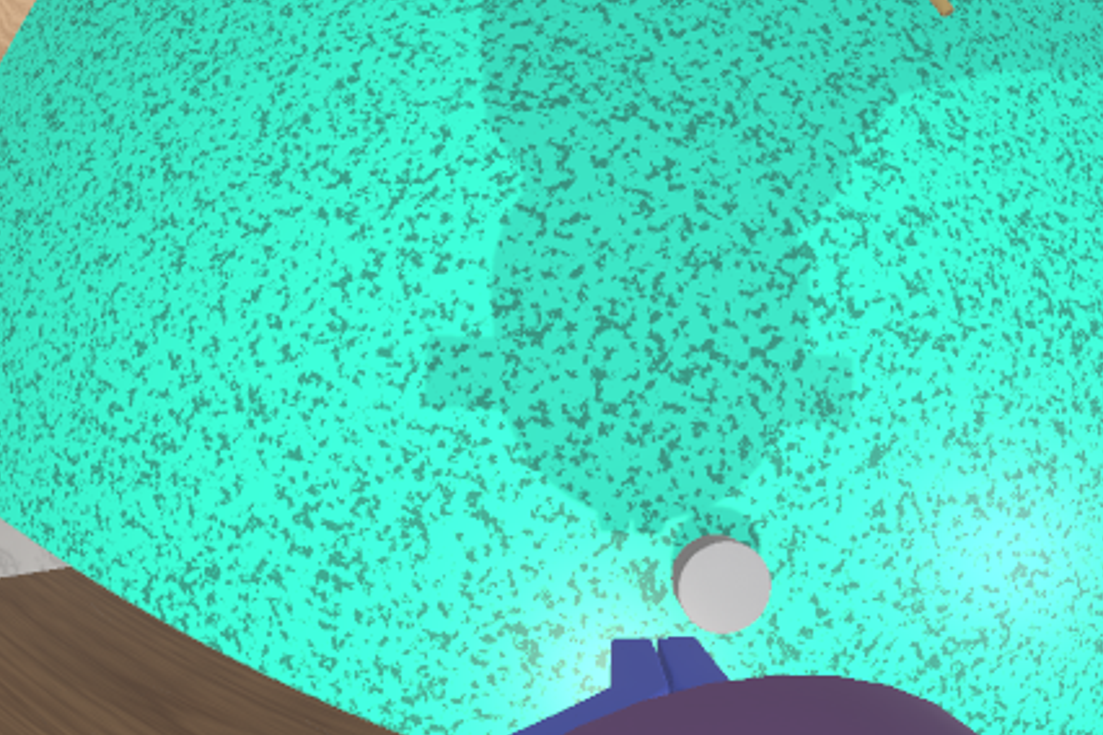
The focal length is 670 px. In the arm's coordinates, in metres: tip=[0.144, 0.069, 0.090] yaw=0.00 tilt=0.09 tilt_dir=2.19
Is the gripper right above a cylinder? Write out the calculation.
Cylinder: at (721, 583)
Spot straight below the gripper: (633, 605)
Gap right in the picture ≈ 0.025 m
Gap up in the picture ≈ 0.011 m
Picture right, in the arm's axes = (cos(yaw), sin(yaw)) = (cos(0.00), sin(0.00)) = (1.000, 0.000)
Picture up, in the arm's axes = (-sin(yaw), cos(yaw)) = (0.000, 1.000)
Move = gap right × picture right + gap up × picture up = 0.025 × (1.000, 0.000) + 0.011 × (0.000, 1.000) = (0.025, 0.011) m
New position = tip + move = (0.144, 0.069) + (0.025, 0.011) = (0.169, 0.080) m
Distance to move = √(0.025² + 0.011²) = 0.027 m
Lined up (within 0.02 m)? 0.027 ≥ 0.02, so no
